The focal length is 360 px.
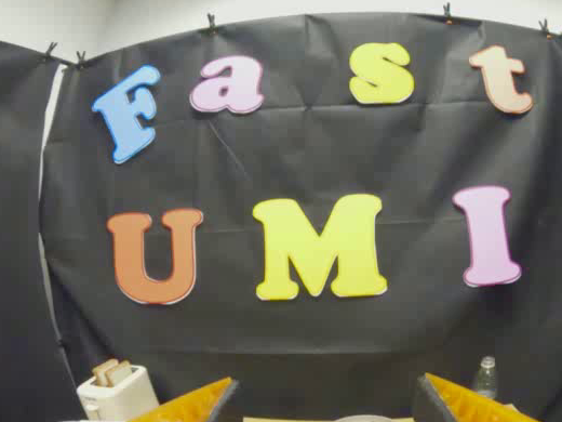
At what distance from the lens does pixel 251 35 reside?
3.601 ft

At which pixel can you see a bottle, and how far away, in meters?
[484, 377], 0.574 meters

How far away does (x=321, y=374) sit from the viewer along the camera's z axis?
0.85 meters

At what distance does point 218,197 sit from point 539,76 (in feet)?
4.07

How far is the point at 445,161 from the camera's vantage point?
3.066 feet

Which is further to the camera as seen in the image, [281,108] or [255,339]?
[281,108]

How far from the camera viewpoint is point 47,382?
28.78 inches

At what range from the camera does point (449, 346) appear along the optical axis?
0.80 meters

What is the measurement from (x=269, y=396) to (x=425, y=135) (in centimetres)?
98.8

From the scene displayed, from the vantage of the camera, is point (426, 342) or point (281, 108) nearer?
point (426, 342)

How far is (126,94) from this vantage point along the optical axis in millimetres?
1061

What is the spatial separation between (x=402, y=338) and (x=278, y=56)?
1069mm

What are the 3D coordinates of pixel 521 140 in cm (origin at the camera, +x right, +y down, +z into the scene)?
(74.8, -28.3, 89.5)

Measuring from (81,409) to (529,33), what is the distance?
88.34 inches

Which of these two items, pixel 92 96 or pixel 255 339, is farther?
pixel 92 96

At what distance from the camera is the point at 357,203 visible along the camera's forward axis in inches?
37.87

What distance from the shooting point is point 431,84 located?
1.00 metres

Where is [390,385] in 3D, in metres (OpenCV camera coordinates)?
(0.294, 0.543, 0.810)
